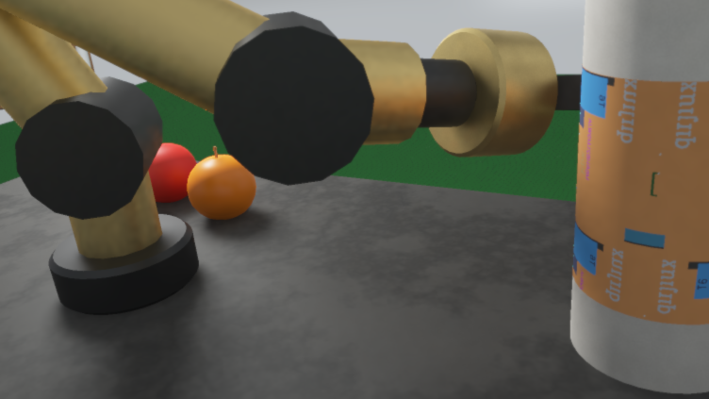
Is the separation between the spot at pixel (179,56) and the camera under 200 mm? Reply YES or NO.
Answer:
NO
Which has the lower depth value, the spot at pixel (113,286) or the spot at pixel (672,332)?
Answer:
spot at pixel (672,332)
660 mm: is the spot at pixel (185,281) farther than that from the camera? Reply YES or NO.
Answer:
NO
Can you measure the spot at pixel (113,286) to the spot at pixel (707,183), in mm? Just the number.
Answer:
353
